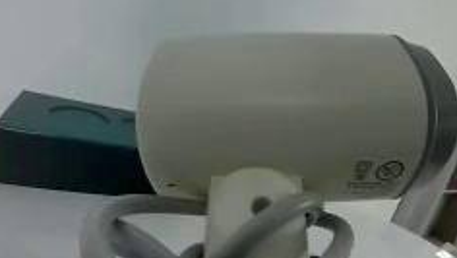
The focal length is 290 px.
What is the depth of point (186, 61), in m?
0.109
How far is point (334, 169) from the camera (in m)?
0.104
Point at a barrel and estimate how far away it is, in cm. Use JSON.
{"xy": [289, 113], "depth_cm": 10.2}
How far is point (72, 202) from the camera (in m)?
0.298
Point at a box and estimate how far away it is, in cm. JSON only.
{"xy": [70, 142], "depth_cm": 29.7}
